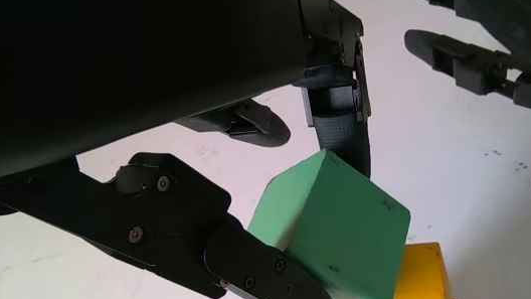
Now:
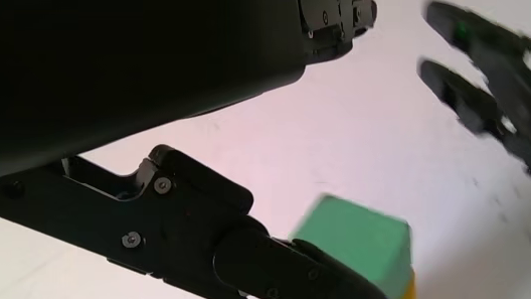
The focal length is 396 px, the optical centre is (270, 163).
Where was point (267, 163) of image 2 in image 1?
[268, 174]
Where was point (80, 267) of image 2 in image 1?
out of view
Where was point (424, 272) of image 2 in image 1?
[457, 257]
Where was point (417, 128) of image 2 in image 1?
[421, 109]
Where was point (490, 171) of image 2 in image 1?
[508, 137]
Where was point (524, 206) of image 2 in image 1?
out of view
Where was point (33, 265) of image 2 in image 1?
out of view
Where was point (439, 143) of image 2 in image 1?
[447, 120]
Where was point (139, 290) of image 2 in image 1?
out of view
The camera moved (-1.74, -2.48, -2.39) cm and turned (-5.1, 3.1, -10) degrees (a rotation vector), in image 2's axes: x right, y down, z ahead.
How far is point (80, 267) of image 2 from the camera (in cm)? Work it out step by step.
Match in image 1: out of view, so can't triangulate
Estimated depth ~ 37.2 cm
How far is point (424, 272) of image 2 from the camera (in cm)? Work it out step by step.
Match in image 1: (457, 257)
Lens distortion: small
Corrected for the turn = (457, 257) rotated by (5.1, -3.1, 10) degrees = (413, 247)
Parallax in y = 247 - 272 = -25 px
Pixels from centre = 247 - 163 = 84 px
Depth = (focal length * move down - pixels from centre * move ahead) / parallax = (396 * (-2.48) - 84 * (-2.39)) / (-25) = (-982.08 - (-200.76)) / (-25) = -781.32 / (-25) = 31.3 cm
